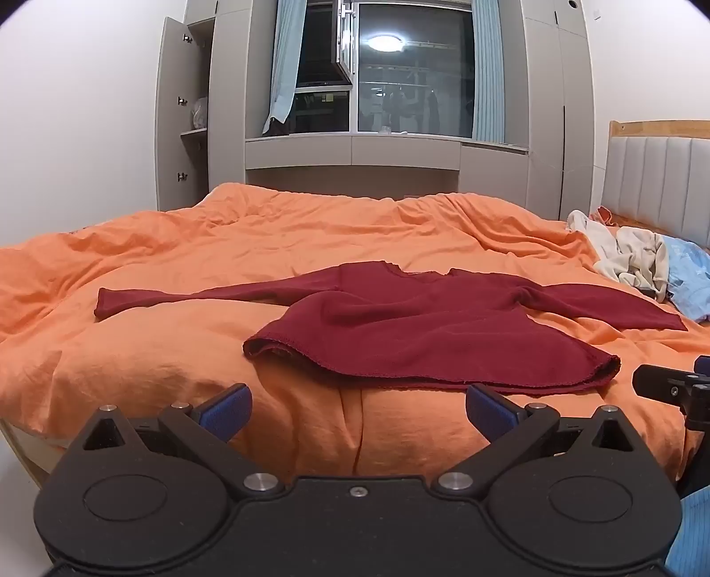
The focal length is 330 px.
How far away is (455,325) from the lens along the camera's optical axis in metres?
0.414

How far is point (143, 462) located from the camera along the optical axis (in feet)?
0.186

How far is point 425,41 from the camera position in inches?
88.05

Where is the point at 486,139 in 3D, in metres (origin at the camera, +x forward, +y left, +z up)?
(2.166, -0.961, 1.260)

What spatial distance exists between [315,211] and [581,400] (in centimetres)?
119.8

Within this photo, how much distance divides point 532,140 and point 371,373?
217.4 centimetres

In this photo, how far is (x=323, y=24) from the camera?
1.992m

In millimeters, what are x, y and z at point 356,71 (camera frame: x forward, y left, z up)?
(2256, 24, 1937)

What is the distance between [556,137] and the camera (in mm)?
1724

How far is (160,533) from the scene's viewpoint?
0.039 m

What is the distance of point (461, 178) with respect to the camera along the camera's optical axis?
1.912 meters

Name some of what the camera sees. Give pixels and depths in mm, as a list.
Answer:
- orange bedcover (178, 355): 261 mm

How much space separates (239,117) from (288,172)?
1.724 feet

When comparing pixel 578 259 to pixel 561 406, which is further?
pixel 578 259

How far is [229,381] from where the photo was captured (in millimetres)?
252

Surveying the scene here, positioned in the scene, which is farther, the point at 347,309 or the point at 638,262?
the point at 638,262

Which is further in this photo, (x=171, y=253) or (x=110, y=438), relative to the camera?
(x=171, y=253)

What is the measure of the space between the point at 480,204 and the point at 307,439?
1.070 meters
